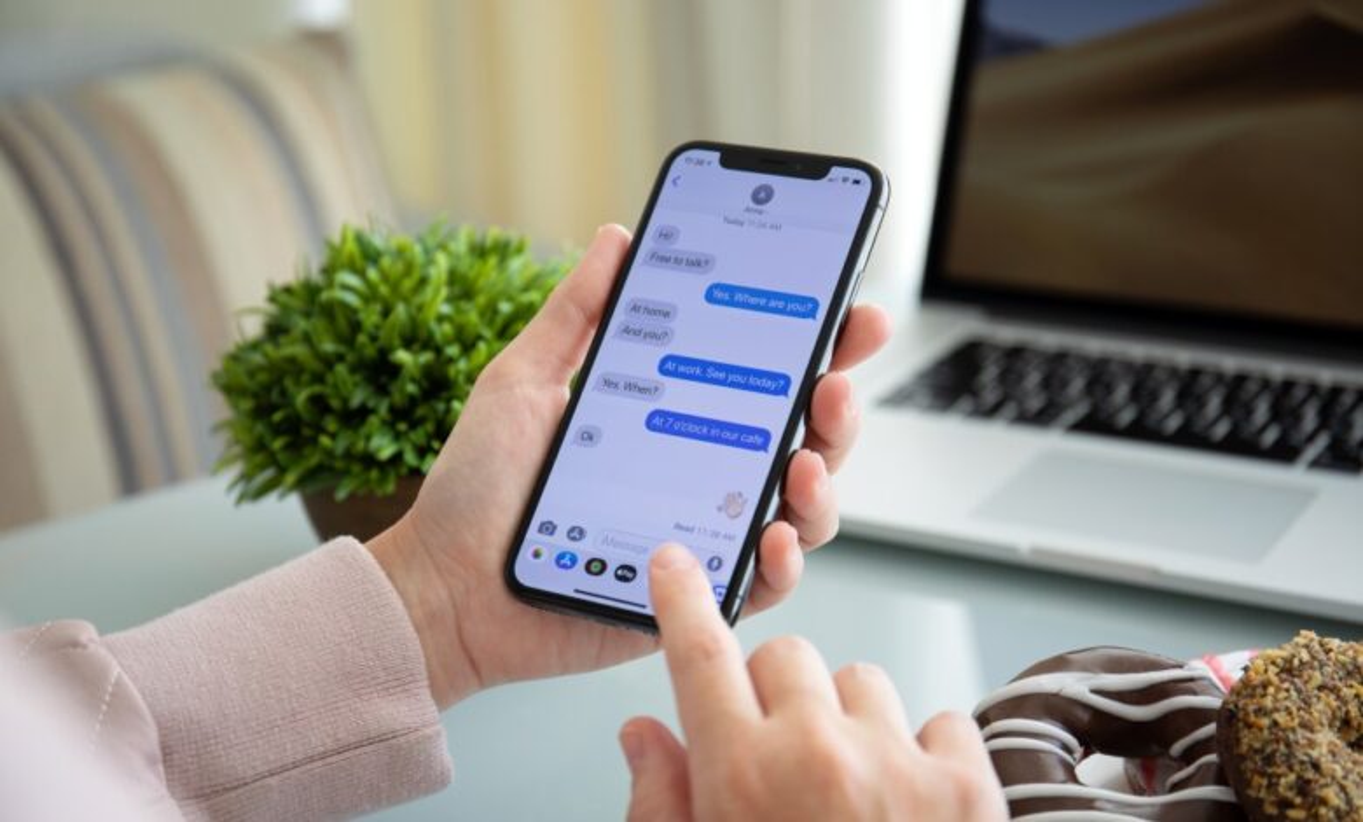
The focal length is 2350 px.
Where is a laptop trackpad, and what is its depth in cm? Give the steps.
Pixel: (1147, 504)
Endpoints: (989, 497), (1293, 518)
Size in pixels = sqrt((1293 - 989)^2 + (518 - 497)^2) = 305 px
Actual size: about 11.5 cm
Distance from the camera = focal length * actual size / size in pixels = 2350 * 11.5 / 305 = 88.6 cm
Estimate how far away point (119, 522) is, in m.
0.95
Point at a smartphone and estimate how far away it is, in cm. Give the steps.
Pixel: (698, 376)
Endpoints: (579, 614), (806, 156)
Size in pixels = sqrt((806 - 579)^2 + (614 - 156)^2) = 511 px
Actual size: about 16.5 cm
Distance from the camera = focal length * actual size / size in pixels = 2350 * 16.5 / 511 = 75.9 cm
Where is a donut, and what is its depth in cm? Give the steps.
Pixel: (1112, 728)
Endpoints: (975, 721), (1213, 745)
Size in pixels = sqrt((1213 - 975)^2 + (745 - 721)^2) = 239 px
Actual size: about 6.7 cm
Distance from the camera = focal length * actual size / size in pixels = 2350 * 6.7 / 239 = 65.9 cm
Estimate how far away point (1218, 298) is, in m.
1.06
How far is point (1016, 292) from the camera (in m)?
1.11
